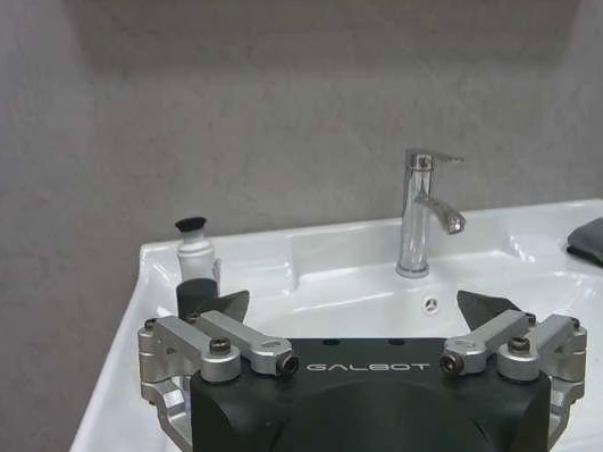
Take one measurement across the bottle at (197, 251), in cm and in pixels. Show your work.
Actual size ≈ 3.8 cm
Opposite edges: (177, 255), (214, 248)
Size in the image = √((214 − 177)² + (255 − 248)²) = 38 px
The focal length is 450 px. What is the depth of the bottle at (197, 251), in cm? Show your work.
Depth = focal length × actual size / size in the image = 450 × 3.8 / 38 = 45.0 cm
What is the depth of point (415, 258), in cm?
67.9
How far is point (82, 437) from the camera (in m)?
0.32
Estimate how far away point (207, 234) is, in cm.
67.8
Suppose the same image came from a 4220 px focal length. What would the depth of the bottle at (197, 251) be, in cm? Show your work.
Depth = focal length × actual size / size in the image = 4220 × 3.8 / 38 = 422.0 cm
